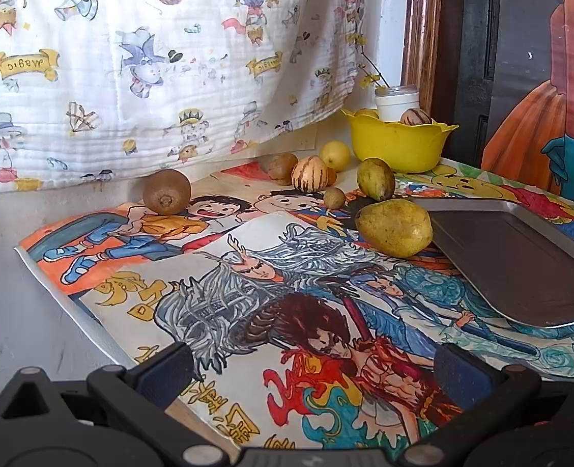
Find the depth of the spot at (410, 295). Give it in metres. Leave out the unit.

0.275

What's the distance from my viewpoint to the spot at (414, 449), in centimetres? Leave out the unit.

5.7

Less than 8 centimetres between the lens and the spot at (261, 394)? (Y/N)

N.

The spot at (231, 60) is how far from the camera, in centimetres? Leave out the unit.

41.8

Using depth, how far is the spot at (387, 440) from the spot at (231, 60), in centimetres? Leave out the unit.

41.9

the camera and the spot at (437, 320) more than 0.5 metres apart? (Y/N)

N.

